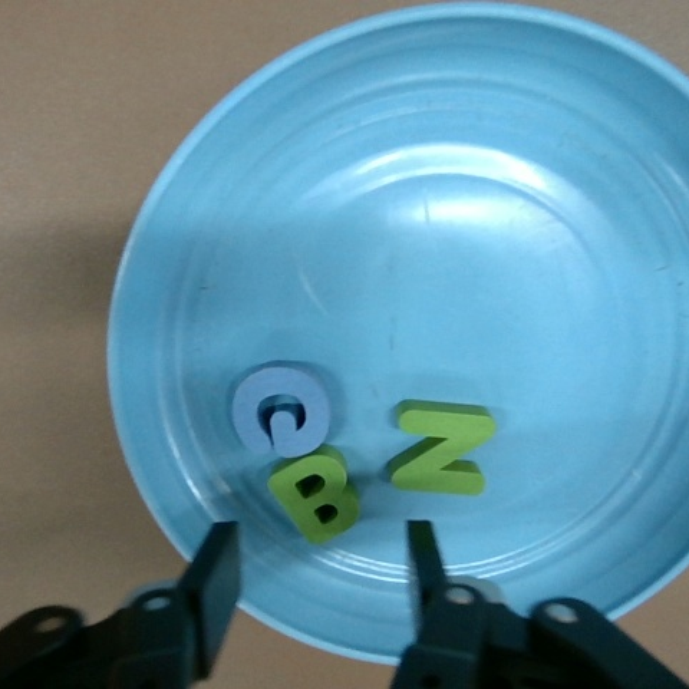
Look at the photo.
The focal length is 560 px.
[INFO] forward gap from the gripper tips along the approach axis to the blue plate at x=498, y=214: 1.6 cm
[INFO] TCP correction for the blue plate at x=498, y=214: Right 5.4 cm and up 9.9 cm
